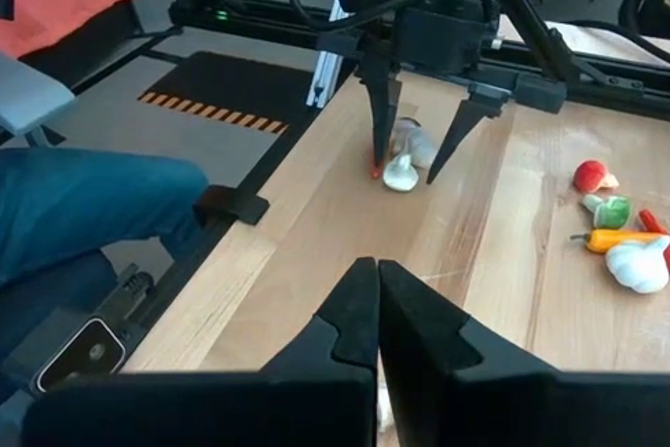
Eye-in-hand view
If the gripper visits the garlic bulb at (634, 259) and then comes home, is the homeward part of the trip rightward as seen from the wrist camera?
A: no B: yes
A: no
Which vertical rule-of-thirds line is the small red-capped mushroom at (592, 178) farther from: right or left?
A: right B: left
B: left
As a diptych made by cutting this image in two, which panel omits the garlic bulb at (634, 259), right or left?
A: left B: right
A: left
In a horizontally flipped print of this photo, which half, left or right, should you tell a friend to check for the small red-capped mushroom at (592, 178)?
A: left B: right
A: left
